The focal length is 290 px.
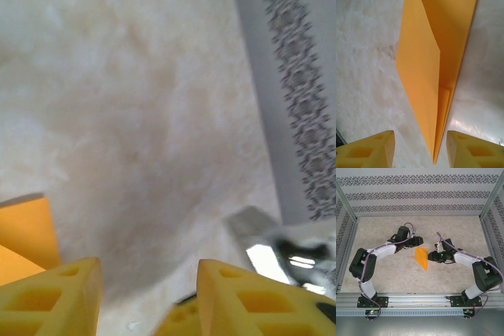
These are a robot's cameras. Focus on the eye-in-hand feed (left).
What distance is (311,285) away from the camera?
0.532 feet

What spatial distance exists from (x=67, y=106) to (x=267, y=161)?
451 mm

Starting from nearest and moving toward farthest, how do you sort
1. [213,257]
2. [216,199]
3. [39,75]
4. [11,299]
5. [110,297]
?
[11,299] → [39,75] → [110,297] → [213,257] → [216,199]

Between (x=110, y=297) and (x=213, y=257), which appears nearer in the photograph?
(x=110, y=297)

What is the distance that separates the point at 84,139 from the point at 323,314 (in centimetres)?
21.1

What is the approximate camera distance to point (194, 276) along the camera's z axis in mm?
336

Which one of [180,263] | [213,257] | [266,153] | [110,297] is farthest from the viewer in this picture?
[266,153]

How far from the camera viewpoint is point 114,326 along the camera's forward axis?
0.778ft

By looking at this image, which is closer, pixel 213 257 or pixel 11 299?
pixel 11 299

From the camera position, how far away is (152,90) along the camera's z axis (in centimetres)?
32.2

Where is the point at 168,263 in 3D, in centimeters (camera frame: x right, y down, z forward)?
(0.0, 10.0, 30.3)

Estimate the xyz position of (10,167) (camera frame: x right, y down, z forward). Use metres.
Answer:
(-0.106, 0.000, 0.186)

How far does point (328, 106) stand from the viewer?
1.883ft

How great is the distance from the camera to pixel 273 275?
0.527ft

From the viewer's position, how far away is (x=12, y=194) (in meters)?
0.185

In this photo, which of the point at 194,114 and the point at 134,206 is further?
the point at 194,114

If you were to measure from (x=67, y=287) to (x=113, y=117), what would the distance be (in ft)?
0.705

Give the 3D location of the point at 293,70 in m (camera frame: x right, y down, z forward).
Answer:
(0.251, -0.195, 0.593)

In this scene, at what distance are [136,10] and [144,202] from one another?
213 millimetres

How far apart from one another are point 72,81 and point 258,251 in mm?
190

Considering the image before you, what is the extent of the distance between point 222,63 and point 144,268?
35.6 centimetres

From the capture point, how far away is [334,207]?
1.980 ft

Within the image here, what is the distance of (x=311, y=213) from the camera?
24.79 inches
